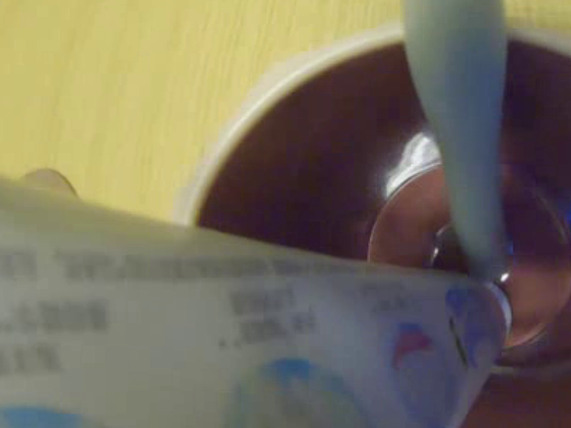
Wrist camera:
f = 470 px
What depth would a depth sensor at the camera report for pixel (148, 189)?
Around 22.7 cm.

Is pixel (221, 54) nearer to the camera than pixel (116, 40), or the other way round?
Pixel (221, 54).

Work out how far pixel (213, 19) is from the camera's viewpoint.
Around 22.3 cm.

Please compute the straight-line distance between pixel (206, 98) and pixel (98, 77).
Around 9.4 cm.

Does the camera see pixel (98, 77) at a greater distance than pixel (206, 98)? Reply YES or NO.
YES.

From this vantage point, how far off is pixel (182, 6)?
Around 23.4 cm.

Pixel (116, 40) from pixel (182, 6), distance?
Around 5.2 cm.

So how far is pixel (213, 19) from pixel (221, 54)?
Around 2.8 cm.

